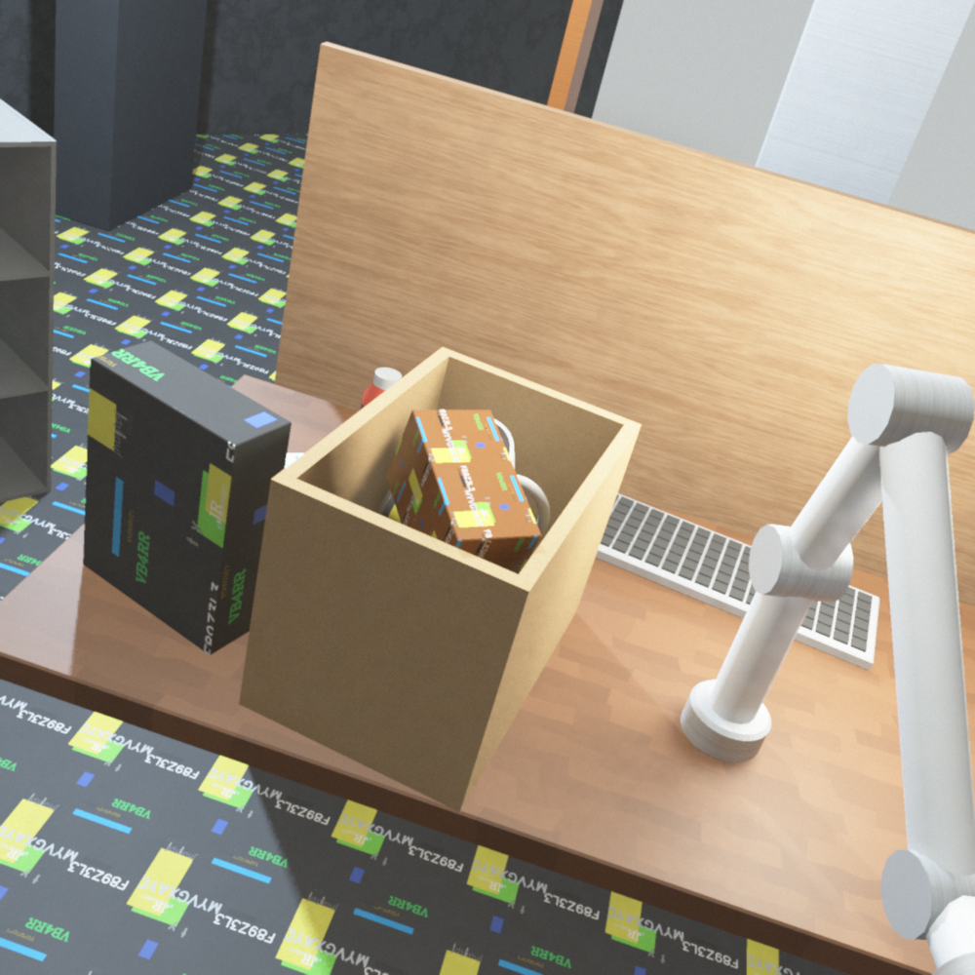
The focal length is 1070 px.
Where along the depth axis is the surface at (492, 434), counting from the camera?
[a] 32 inches
[b] 23 inches

a

Which would the camera see as farther away: the box at (462, 487) or the surface at (135, 751)?
[a] the surface at (135, 751)
[b] the box at (462, 487)

a

What distance separates the surface at (359, 623) from the camera?
[a] 31 inches
[b] 56 inches

a

What's the distance to the surface at (539, 633) from the camera position?
[a] 34 inches
[b] 71 inches

a

closer to camera: the surface at (373, 705) or the surface at (652, 578)?
[a] the surface at (373, 705)
[b] the surface at (652, 578)

a

What is the depth value of the surface at (102, 826)?
[a] 63 inches
[b] 30 inches

a

Please give distance of the box at (462, 487) from the surface at (359, 623).
[a] 11 inches
[b] 23 inches
[c] 5 inches
[d] 2 inches

c

